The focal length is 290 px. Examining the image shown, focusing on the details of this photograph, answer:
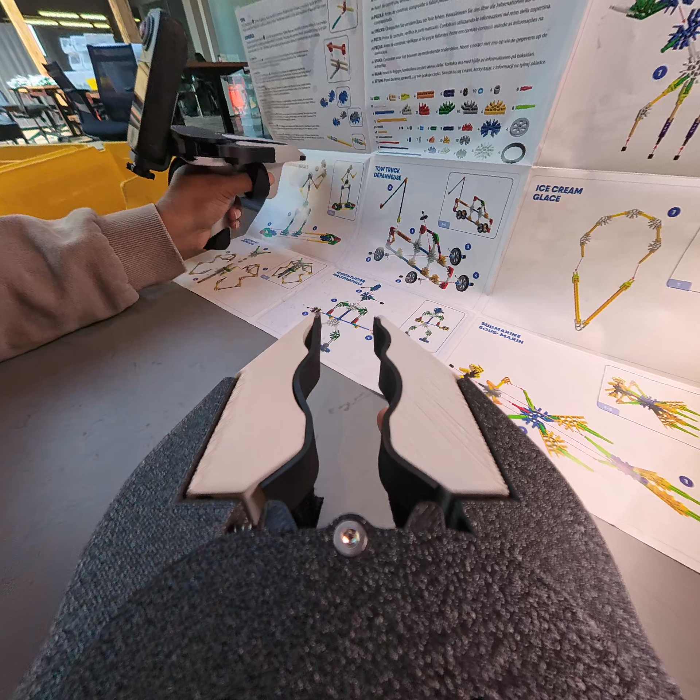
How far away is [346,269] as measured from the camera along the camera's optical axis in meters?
0.38

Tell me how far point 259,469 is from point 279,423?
0.56 inches

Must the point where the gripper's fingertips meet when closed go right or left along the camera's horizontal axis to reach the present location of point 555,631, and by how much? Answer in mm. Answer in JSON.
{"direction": "right", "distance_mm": 29}

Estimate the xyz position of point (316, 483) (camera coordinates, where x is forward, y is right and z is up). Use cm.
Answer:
(18.6, -2.1, -8.5)

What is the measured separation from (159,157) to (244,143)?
86 millimetres

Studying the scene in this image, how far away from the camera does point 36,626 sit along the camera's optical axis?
0.14 meters

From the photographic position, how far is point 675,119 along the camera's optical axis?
0.20m

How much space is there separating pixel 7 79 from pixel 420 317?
7.68 meters

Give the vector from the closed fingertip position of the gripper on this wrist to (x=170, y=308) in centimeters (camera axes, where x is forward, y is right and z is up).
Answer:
(18.0, -20.3, 3.2)

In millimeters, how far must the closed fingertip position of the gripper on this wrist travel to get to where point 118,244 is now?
299

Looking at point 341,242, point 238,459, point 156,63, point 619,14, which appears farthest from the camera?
point 341,242

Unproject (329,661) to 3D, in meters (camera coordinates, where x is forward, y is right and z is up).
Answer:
(0.039, -0.003, -0.042)

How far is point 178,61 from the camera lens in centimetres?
25.9

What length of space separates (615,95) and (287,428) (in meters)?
0.32

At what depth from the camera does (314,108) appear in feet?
1.19

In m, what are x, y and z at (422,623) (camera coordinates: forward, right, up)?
(0.042, 0.010, -0.039)

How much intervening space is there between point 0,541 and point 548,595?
0.885ft

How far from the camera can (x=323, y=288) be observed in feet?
1.15

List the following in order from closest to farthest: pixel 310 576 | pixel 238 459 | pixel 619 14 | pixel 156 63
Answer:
pixel 310 576, pixel 238 459, pixel 619 14, pixel 156 63

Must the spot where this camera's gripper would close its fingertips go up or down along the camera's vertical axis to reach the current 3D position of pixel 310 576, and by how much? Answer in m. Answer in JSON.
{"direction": "down", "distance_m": 0.051}

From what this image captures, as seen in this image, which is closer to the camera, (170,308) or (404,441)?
(404,441)

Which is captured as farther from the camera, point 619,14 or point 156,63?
point 156,63

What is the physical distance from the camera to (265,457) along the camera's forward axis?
0.231ft

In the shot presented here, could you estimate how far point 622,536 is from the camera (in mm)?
160

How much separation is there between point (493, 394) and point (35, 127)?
22.700 feet

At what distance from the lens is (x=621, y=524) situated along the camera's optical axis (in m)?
0.16

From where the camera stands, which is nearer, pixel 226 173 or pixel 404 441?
pixel 404 441
